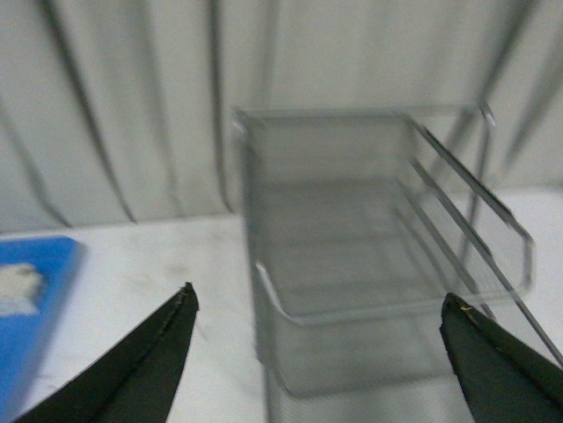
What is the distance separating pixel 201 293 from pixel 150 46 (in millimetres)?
336

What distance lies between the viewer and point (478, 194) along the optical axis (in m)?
0.40

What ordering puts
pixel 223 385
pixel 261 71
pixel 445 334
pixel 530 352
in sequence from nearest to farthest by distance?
pixel 530 352, pixel 445 334, pixel 223 385, pixel 261 71

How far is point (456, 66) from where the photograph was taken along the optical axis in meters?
0.51

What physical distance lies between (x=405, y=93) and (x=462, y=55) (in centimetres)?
9.2

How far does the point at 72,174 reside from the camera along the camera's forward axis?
0.53m

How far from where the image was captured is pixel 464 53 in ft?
1.65

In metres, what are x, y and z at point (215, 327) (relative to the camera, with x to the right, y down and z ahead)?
(-0.089, 0.148, 0.469)

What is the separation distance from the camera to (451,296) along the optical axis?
0.10 metres

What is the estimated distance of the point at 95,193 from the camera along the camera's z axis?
1.840 feet

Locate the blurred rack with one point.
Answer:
[351,256]

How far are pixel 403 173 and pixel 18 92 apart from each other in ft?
1.86

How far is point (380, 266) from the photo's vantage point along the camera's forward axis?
0.54m

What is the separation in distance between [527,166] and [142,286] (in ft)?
2.38

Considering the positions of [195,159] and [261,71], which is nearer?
[261,71]

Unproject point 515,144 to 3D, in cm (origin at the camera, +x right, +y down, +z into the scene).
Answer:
(42.1, -13.0, 62.4)

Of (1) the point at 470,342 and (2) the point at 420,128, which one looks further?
(2) the point at 420,128

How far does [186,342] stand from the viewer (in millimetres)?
93
